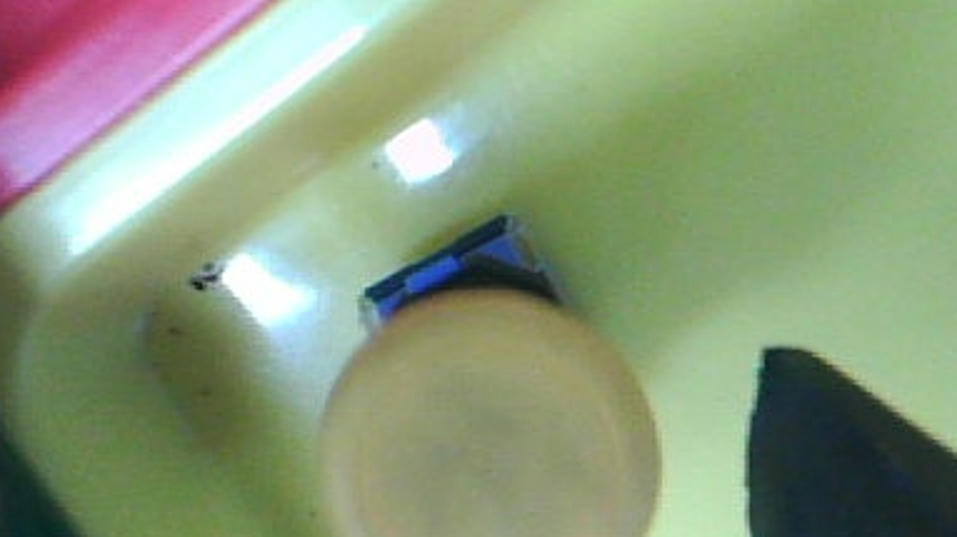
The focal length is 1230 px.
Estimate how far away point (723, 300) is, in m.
0.206
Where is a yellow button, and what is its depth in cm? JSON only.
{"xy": [490, 458], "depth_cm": 13.7}
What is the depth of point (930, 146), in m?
0.200
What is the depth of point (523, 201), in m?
0.209
